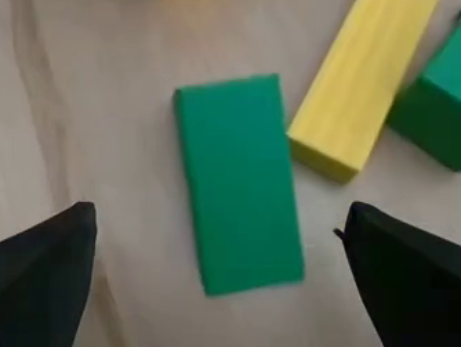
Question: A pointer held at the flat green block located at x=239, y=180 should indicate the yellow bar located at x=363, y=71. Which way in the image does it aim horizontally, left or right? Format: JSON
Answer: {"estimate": "right"}

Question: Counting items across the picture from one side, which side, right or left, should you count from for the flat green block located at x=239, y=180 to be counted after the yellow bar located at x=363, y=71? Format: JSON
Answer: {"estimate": "right"}

